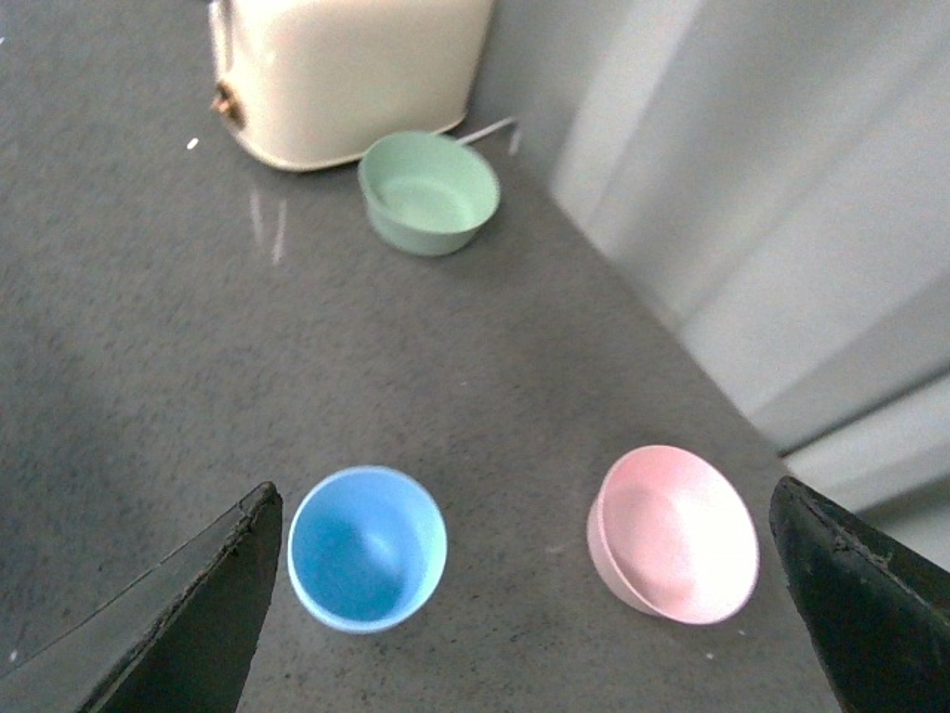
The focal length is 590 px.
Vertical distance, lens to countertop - 15 inches
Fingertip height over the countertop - 12 inches
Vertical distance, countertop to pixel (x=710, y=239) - 4 inches
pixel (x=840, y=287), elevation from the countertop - 6 inches
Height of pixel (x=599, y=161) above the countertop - 3 inches
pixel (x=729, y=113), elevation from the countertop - 7 inches
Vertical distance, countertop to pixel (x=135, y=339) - 0 inches
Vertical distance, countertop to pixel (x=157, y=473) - 0 inches
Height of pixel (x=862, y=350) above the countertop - 5 inches
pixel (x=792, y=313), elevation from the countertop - 4 inches
